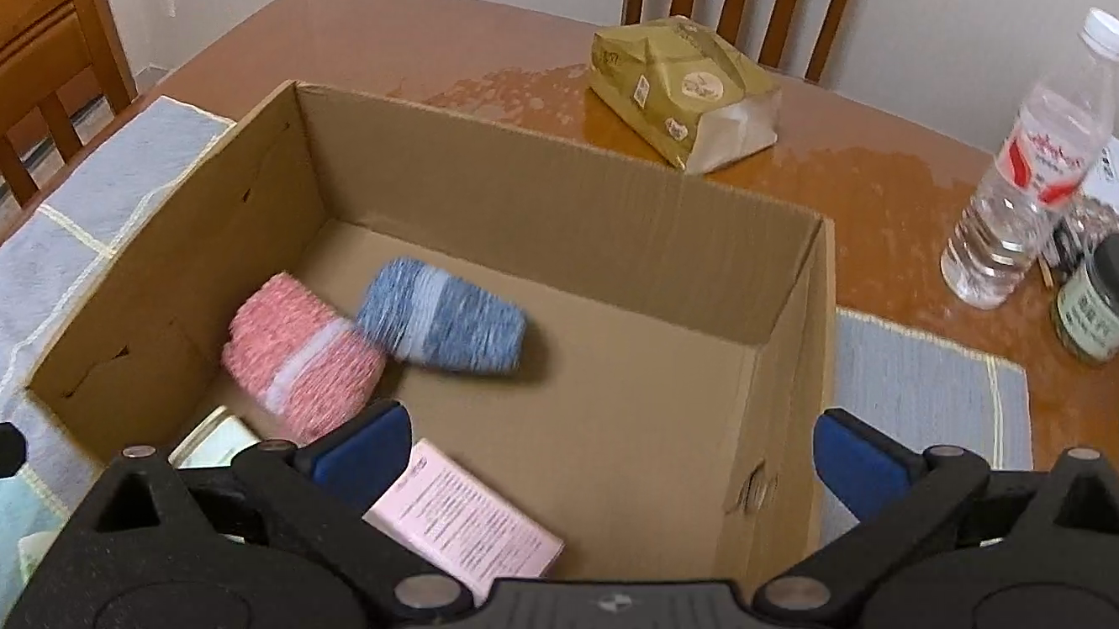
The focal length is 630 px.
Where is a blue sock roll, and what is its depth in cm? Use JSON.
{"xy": [441, 316], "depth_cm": 28.0}
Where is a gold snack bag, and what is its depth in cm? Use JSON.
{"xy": [678, 93], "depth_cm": 41.4}
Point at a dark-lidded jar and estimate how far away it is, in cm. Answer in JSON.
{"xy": [1107, 303], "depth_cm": 33.2}
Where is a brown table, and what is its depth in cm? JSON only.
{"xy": [872, 161], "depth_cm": 48.4}
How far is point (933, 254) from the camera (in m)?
0.419
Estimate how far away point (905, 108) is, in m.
1.031
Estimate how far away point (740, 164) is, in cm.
45.5
